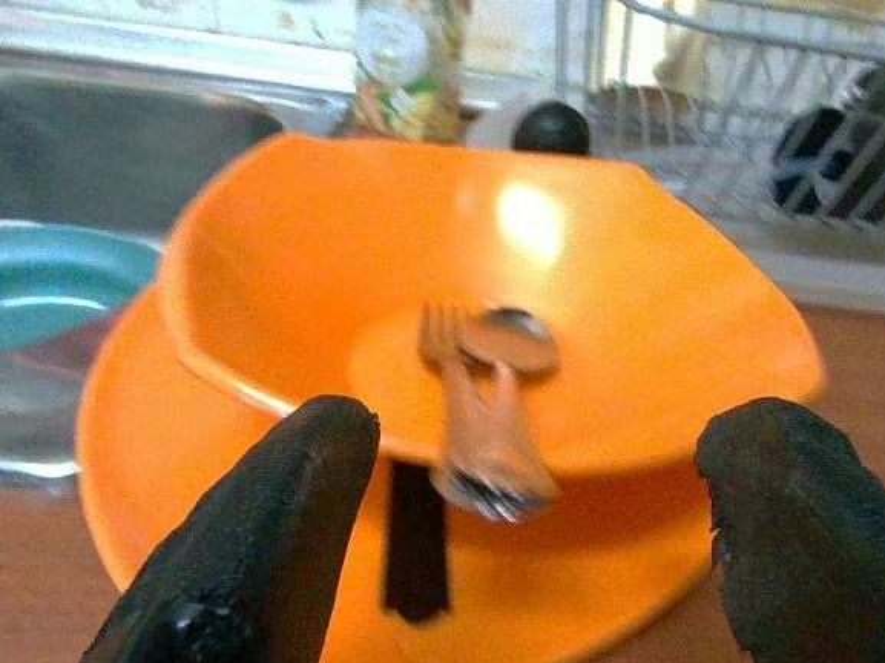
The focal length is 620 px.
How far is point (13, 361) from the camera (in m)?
0.220
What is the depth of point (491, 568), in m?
0.172
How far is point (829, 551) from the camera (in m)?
0.068
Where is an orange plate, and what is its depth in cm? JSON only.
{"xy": [686, 315], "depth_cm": 22.1}
